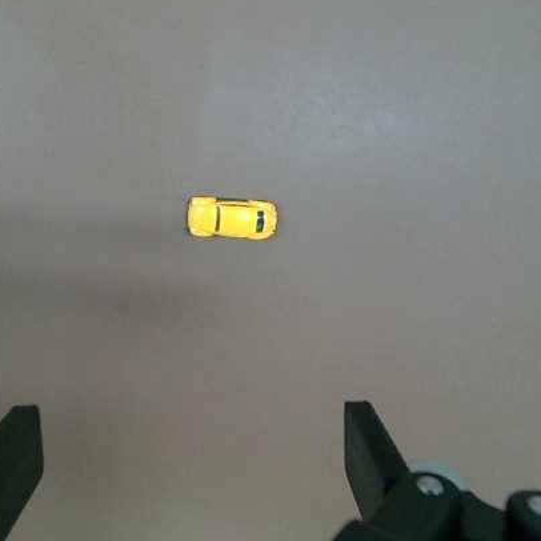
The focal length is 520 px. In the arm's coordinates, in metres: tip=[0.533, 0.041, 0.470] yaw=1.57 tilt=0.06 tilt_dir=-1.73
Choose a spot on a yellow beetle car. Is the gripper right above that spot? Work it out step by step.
Yellow beetle car: at (212, 217)
Going straight down, the gripper lands at: (236, 234)
Error right in the picture ≈ -0.028 m
Error up in the picture ≈ 0.019 m
Picture right, in the arm's axes = (cos(yaw), sin(yaw)) = (cos(1.57), sin(1.57)) = (0.001, 1.000)
Picture up, in the arm's axes = (-sin(yaw), cos(yaw)) = (-1.000, 0.001)
Move = error right * picture right + error up * picture up = -0.028 * (0.001, 1.000) + 0.019 * (-1.000, 0.001) = (-0.019, -0.028) m
Goal = tip + move = (0.533, 0.041) + (-0.019, -0.028) = (0.514, 0.013) m
Distance to move = sqrt((-0.019)^2 + (-0.028)^2) = 0.034 m
Lined up (within 0.02 m)? 0.034 >= 0.02, so no
